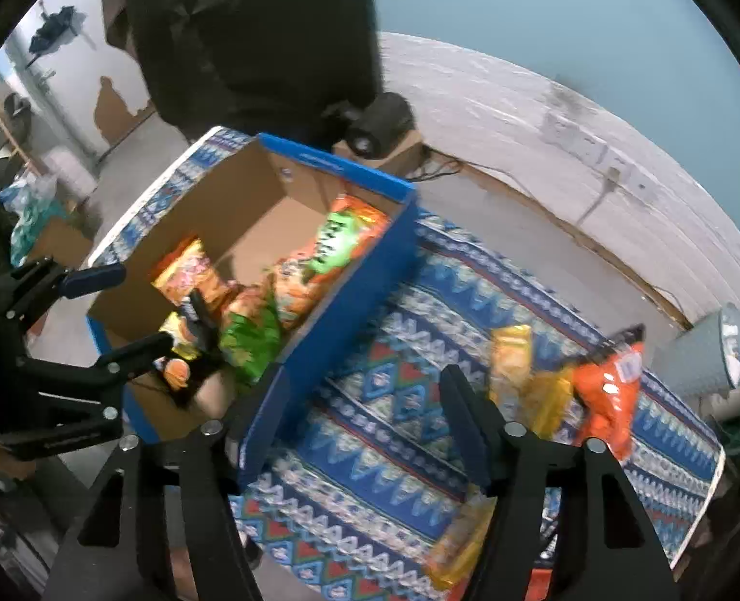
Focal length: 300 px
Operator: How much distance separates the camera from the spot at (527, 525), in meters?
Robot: Somewhere near 0.043 m.
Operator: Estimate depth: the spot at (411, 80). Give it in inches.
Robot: About 27.1 in.
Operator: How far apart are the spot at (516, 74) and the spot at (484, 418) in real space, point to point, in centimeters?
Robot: Close to 76.1 cm.
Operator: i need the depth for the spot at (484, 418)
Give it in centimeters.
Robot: Approximately 8.1 cm.
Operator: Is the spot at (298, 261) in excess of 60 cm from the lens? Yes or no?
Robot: no
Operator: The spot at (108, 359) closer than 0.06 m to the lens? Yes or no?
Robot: no
